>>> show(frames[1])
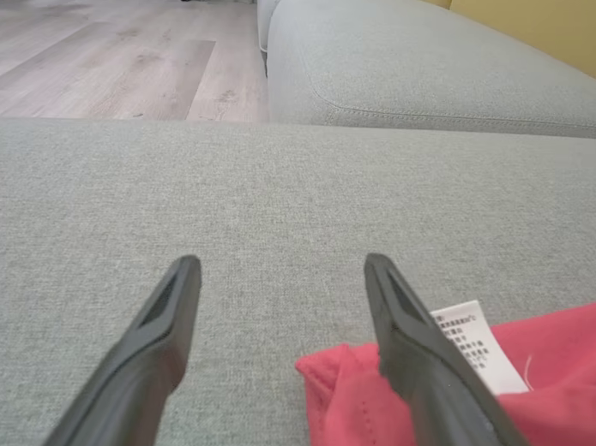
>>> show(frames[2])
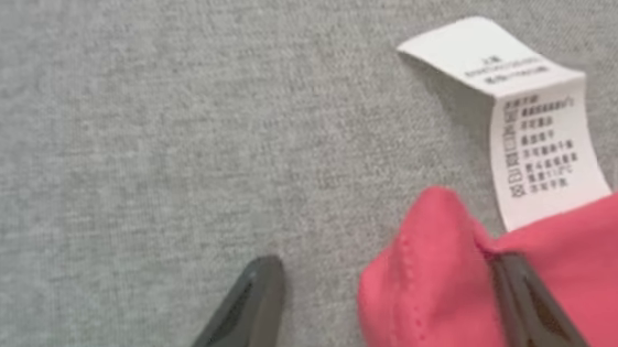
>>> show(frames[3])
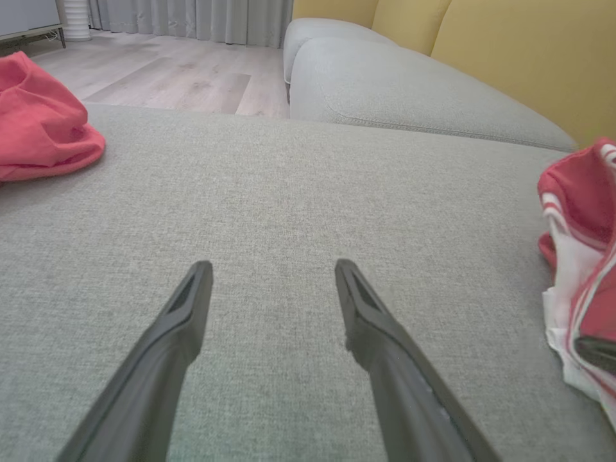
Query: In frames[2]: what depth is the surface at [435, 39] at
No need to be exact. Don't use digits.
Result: thirteen centimetres
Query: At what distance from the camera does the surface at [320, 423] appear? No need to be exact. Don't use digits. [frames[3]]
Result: thirteen centimetres
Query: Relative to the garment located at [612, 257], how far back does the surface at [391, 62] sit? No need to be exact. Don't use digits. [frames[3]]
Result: eighty-one centimetres
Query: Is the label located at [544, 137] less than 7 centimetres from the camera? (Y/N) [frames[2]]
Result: N
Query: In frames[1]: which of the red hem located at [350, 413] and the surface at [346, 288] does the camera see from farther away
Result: the surface at [346, 288]
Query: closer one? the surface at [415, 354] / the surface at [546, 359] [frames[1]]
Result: the surface at [415, 354]
